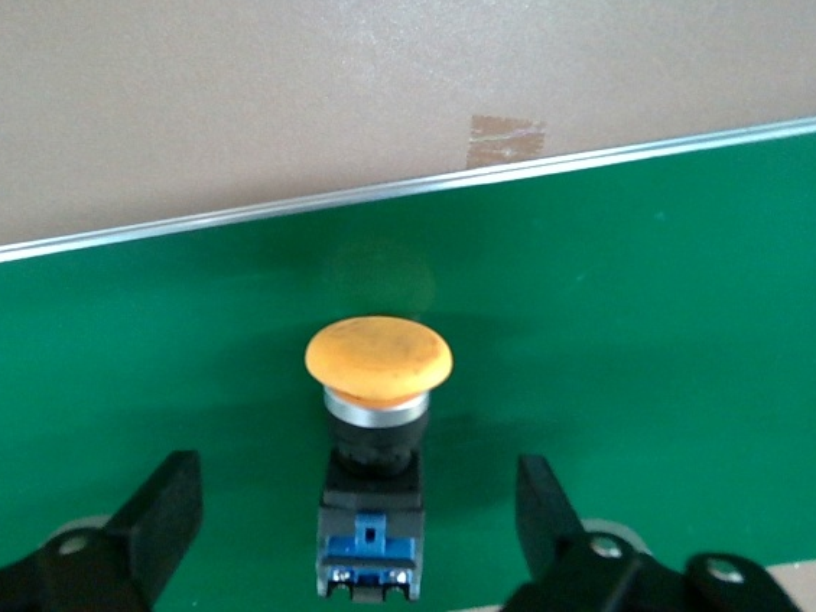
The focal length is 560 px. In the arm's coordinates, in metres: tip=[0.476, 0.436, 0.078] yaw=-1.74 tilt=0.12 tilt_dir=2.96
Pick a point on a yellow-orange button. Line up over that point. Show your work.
Yellow-orange button: at (373, 439)
Going straight down, the gripper lands at: (364, 471)
Gap right in the image ≈ 0.003 m
Gap up in the image ≈ 0.017 m
Image right, in the arm's axes = (cos(yaw), sin(yaw)) = (cos(-1.74), sin(-1.74)) = (-0.168, -0.986)
Image up, in the arm's axes = (-sin(yaw), cos(yaw)) = (0.986, -0.168)
Move = gap right × image right + gap up × image up = 0.003 × (-0.168, -0.986) + 0.017 × (0.986, -0.168) = (0.016, -0.006) m
Target = tip + move = (0.476, 0.436) + (0.016, -0.006) = (0.492, 0.430) m
Distance to move = √(0.016² + (-0.006)²) = 0.017 m
Lined up to begin with (within 0.02 m)? 0.017 < 0.02, so yes
